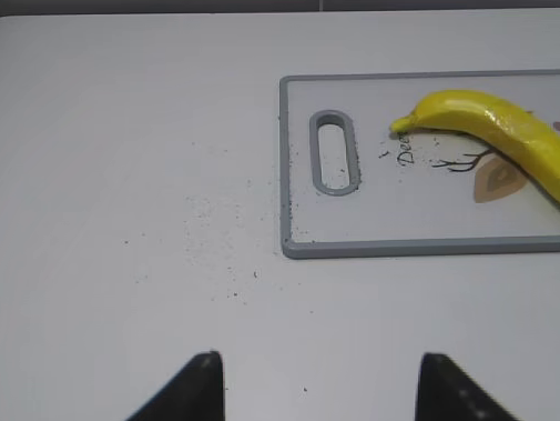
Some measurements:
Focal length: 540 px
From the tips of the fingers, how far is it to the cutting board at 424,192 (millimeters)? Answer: The gap is 348 millimeters.
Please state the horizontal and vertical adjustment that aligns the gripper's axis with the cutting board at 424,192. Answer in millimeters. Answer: It's 89 millimeters right and 40 millimeters down in the gripper's frame.
